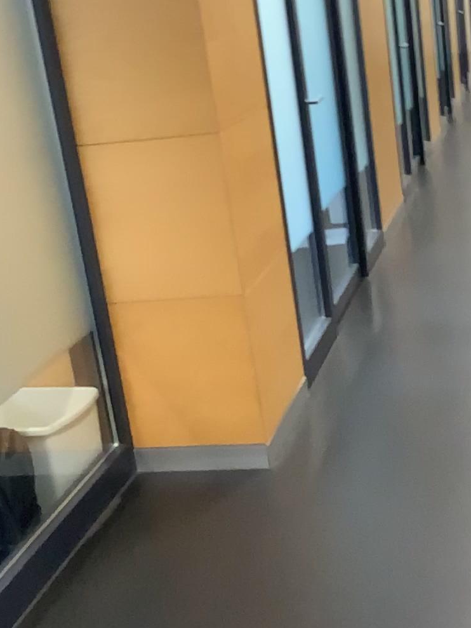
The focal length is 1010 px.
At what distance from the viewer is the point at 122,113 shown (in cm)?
298

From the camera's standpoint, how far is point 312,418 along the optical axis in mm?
3563

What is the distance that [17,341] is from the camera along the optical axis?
2817 mm

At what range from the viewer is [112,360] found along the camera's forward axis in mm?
3305

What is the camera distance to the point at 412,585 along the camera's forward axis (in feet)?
8.19

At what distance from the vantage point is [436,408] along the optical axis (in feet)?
11.5

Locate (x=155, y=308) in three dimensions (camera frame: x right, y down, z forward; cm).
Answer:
(-25, -2, 317)

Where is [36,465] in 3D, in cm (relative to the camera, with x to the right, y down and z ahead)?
(-59, 45, 309)

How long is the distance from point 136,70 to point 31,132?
395 mm

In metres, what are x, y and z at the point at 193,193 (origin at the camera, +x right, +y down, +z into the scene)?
(-0.12, -0.35, 2.99)

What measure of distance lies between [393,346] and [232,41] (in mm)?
1612

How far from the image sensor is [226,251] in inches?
121

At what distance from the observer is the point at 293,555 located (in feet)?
8.92

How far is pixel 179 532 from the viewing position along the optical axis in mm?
2942
